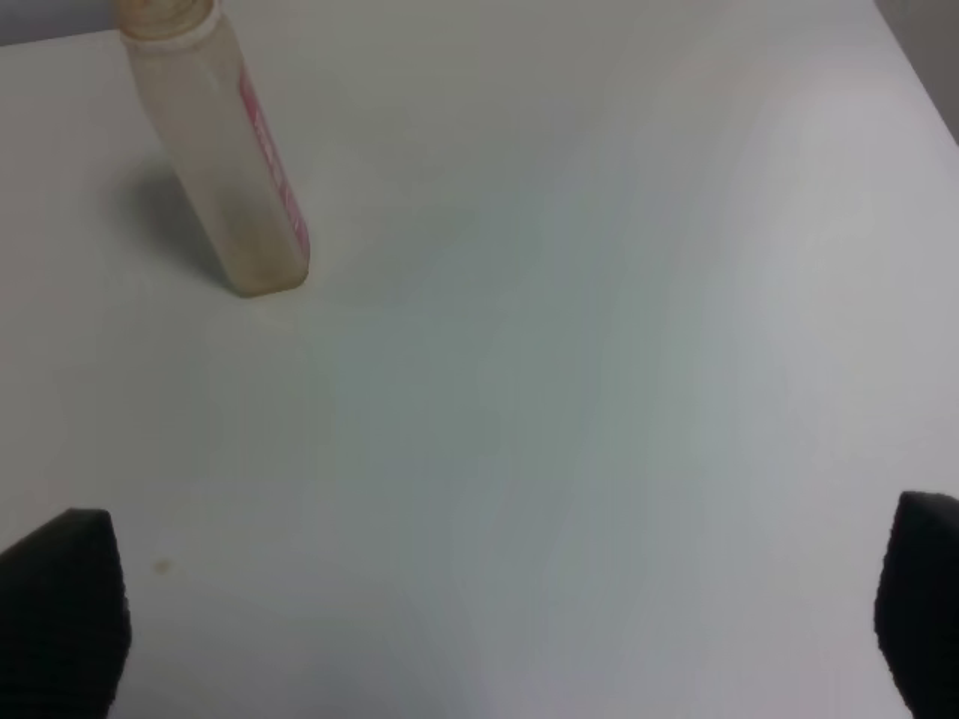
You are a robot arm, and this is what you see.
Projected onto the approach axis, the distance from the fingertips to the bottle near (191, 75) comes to 0.248 m.
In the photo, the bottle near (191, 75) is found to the left of the gripper.
